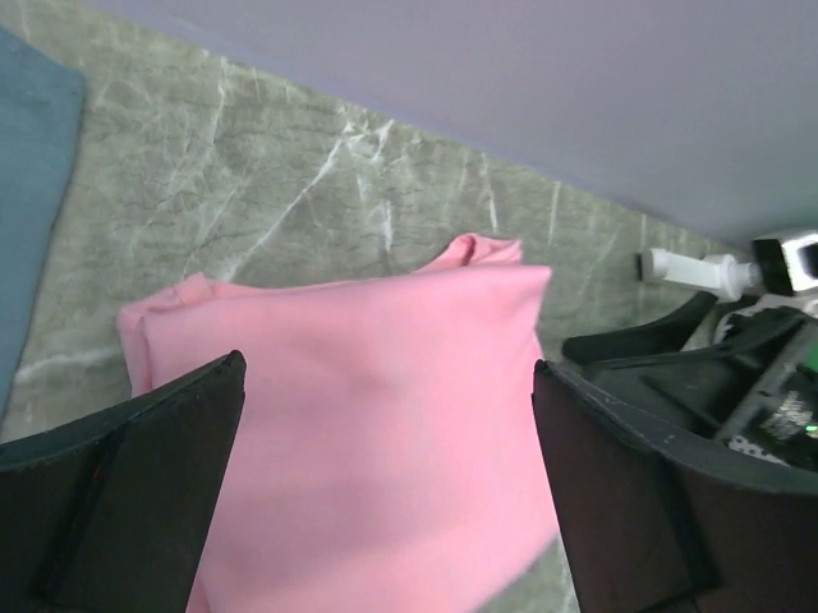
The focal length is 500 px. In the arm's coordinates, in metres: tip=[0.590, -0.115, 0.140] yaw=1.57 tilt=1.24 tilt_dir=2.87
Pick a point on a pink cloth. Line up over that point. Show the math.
Pink cloth: pixel (385, 488)
Going straight down, the gripper lands at: (258, 391)
Gap right in the image ≈ 0.067 m
Gap up in the image ≈ -0.043 m
Image right, in the arm's axes = (cos(yaw), sin(yaw)) = (cos(1.57), sin(1.57)) = (0.001, 1.000)
Image up, in the arm's axes = (-sin(yaw), cos(yaw)) = (-1.000, 0.001)
Move = gap right × image right + gap up × image up = 0.067 × (0.001, 1.000) + (-0.043) × (-1.000, 0.001) = (0.043, 0.067) m
Goal = tip + move = (0.590, -0.115) + (0.043, 0.067) = (0.633, -0.048) m
Length of the move = √(0.043² + 0.067²) = 0.080 m
Lined up to begin with (within 0.02 m)? 0.080 ≥ 0.02, so no
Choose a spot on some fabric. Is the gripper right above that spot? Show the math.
Fabric: pixel (41, 92)
Going straight down, the gripper lands at: (258, 391)
Gap right in the image ≈ -0.099 m
Gap up in the image ≈ 0.109 m
Image right, in the arm's axes = (cos(yaw), sin(yaw)) = (cos(1.57), sin(1.57)) = (0.001, 1.000)
Image up, in the arm's axes = (-sin(yaw), cos(yaw)) = (-1.000, 0.001)
Move = gap right × image right + gap up × image up = -0.099 × (0.001, 1.000) + 0.109 × (-1.000, 0.001) = (-0.109, -0.099) m
Goal = tip + move = (0.590, -0.115) + (-0.109, -0.099) = (0.481, -0.214) m
Length of the move = √((-0.109)² + (-0.099)²) = 0.147 m
Lined up (within 0.02 m)? 0.147 ≥ 0.02, so no
